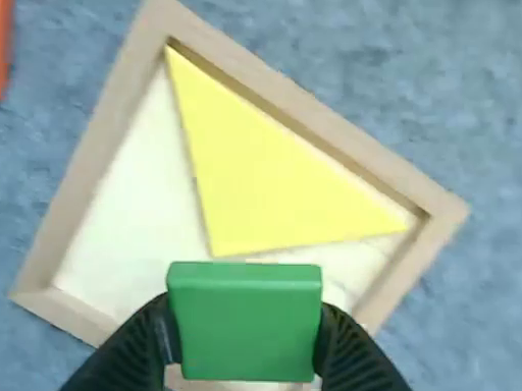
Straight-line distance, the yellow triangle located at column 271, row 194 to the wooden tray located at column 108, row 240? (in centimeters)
6.4 centimeters
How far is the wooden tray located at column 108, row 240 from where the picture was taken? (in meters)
0.171 meters
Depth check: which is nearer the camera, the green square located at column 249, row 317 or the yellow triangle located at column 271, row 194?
the green square
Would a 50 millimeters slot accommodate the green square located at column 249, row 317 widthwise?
yes
